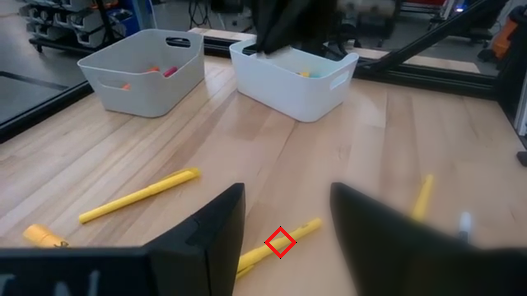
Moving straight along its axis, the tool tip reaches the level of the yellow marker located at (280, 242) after one hundred nineteen millimetres.
